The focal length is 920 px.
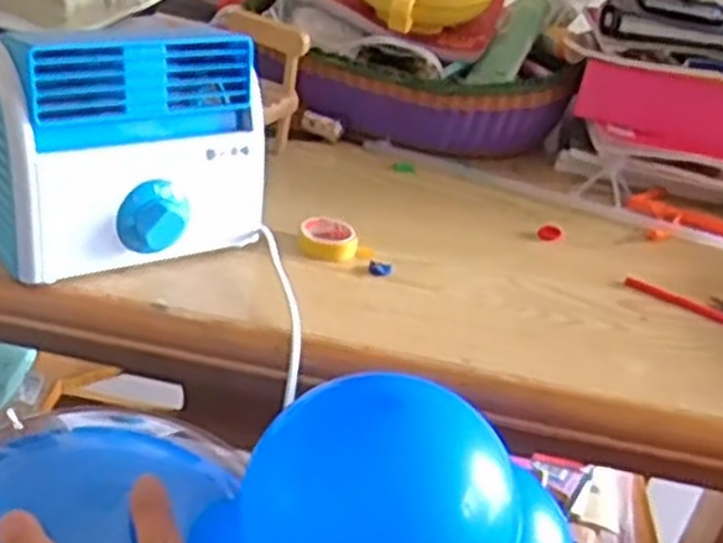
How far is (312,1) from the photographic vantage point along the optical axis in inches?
36.25

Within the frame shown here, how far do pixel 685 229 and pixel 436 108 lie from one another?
24.8 cm

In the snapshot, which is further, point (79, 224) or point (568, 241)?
point (568, 241)

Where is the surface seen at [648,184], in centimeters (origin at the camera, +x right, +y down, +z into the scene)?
(27.6, -8.3, 91.3)

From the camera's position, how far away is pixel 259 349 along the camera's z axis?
0.598 metres

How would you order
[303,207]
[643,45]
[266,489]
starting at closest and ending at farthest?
[266,489], [303,207], [643,45]

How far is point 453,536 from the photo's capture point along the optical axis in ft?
1.176

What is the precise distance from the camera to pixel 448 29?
3.049ft

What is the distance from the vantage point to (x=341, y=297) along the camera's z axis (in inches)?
25.75

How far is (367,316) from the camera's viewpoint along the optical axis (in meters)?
0.639

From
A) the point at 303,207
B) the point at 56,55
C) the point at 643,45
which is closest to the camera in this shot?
the point at 56,55

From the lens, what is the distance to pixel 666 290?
736 millimetres

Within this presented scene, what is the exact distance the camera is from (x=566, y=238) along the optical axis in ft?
2.619

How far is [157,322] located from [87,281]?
0.059 m

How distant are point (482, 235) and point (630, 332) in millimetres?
160

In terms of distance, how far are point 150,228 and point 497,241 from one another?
30.6cm

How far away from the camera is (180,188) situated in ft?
2.099

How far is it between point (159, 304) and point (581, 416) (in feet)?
0.939

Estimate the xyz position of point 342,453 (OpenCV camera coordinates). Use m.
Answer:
(-0.008, 0.072, 0.359)

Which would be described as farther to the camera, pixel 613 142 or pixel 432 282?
pixel 613 142

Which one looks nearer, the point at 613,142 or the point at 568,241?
the point at 568,241

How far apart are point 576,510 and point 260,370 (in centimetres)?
59.9

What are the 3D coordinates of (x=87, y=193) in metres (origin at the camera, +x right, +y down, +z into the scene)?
(-0.182, -0.052, 0.602)
